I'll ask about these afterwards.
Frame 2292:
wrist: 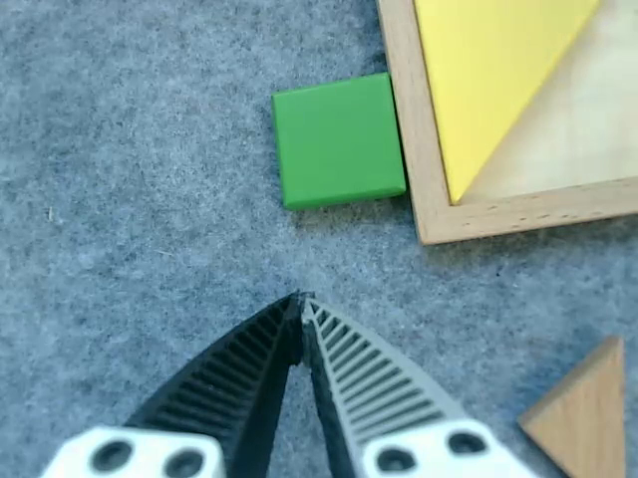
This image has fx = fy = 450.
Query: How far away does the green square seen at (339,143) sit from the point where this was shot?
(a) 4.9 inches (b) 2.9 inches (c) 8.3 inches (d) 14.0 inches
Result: (a)
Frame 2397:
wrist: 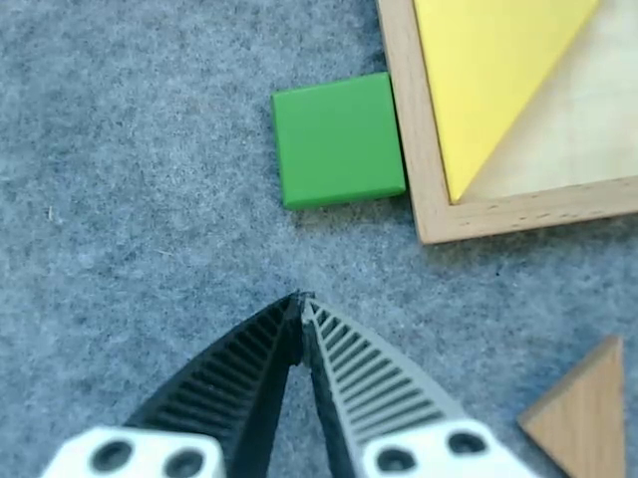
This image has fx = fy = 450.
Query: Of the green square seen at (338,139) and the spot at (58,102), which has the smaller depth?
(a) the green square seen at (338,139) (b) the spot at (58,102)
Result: (a)
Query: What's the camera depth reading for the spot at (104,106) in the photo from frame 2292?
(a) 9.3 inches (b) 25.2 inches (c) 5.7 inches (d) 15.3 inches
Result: (c)
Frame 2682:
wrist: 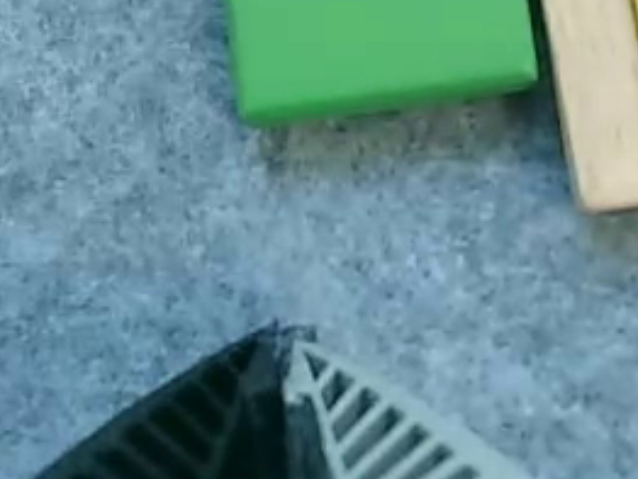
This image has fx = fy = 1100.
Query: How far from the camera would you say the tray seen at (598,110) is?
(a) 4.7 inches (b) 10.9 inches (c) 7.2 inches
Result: (a)
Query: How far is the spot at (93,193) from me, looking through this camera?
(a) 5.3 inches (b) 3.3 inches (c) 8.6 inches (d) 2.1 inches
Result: (a)
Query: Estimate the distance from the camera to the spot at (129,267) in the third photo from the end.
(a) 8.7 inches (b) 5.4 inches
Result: (b)
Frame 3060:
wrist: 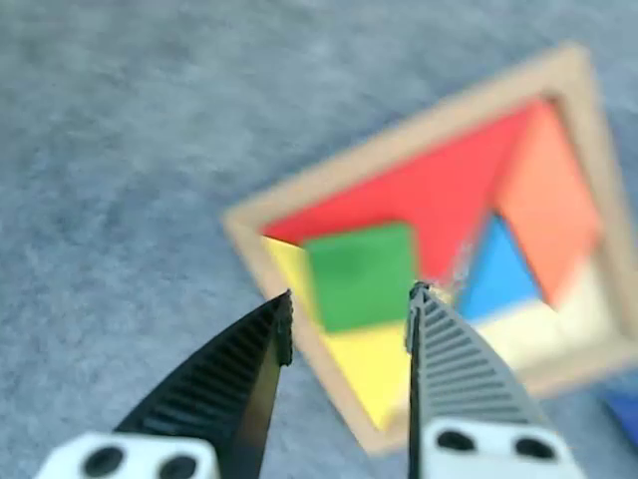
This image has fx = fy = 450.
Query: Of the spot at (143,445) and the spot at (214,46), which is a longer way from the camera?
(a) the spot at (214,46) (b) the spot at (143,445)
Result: (a)
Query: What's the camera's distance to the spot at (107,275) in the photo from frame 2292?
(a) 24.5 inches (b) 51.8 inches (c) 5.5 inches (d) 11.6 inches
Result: (c)
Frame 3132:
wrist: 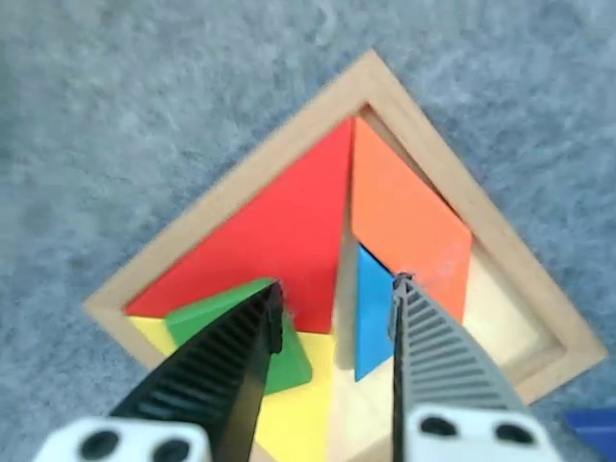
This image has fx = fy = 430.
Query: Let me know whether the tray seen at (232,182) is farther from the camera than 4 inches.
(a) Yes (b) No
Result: (a)
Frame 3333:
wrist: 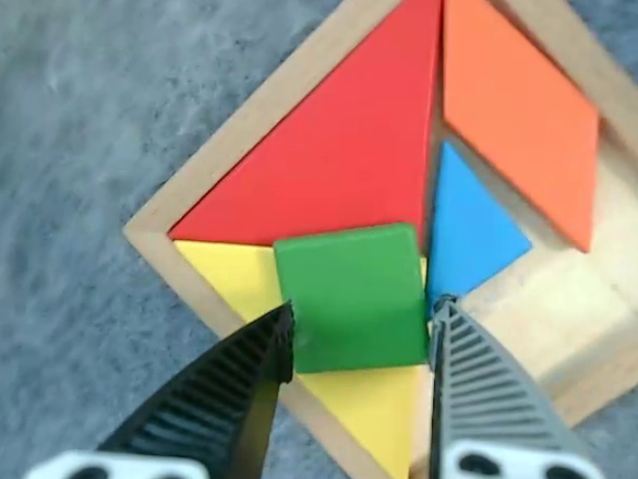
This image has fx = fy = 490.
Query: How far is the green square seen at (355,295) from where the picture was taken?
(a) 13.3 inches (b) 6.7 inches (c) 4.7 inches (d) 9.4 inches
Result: (c)
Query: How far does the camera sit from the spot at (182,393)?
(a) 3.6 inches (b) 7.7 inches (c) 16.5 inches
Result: (a)
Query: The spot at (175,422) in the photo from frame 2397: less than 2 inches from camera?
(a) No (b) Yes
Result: (a)
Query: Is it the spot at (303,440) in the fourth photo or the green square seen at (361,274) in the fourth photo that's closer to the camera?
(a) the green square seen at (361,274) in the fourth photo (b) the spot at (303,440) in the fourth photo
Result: (a)
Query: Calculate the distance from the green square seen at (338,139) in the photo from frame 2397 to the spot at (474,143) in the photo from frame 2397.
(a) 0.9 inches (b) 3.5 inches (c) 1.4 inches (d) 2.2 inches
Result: (c)
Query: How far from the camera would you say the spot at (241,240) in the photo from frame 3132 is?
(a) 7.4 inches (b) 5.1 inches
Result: (b)
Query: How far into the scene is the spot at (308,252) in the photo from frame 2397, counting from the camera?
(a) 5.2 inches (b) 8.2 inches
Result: (a)
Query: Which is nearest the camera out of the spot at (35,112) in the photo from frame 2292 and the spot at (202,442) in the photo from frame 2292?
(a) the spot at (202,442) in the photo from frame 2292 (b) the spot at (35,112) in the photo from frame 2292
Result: (a)
